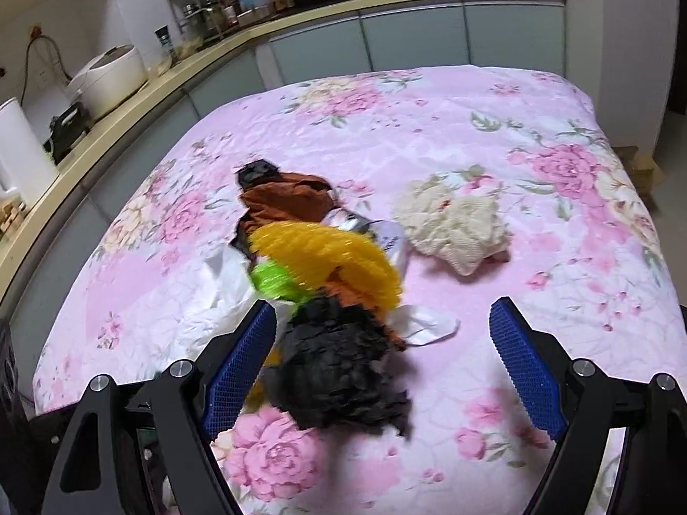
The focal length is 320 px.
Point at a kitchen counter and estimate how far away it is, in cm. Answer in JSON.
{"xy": [134, 107], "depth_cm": 53.7}
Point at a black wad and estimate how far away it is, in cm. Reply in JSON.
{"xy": [339, 369], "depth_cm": 12.9}
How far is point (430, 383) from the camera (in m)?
0.157
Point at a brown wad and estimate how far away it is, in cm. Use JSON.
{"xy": [287, 197], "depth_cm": 24.2}
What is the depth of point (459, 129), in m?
0.321
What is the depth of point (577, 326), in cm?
15.4
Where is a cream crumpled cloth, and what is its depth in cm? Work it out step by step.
Position in the image: (453, 223)
Edge pixels: (434, 255), (467, 195)
Size in pixels = sqrt((467 - 434)^2 + (255 - 195)^2) = 68 px
Actual size ≈ 4.3 cm
Distance from the camera = focal length * actual size / size in pixels = 320 * 4.3 / 68 = 20.2 cm
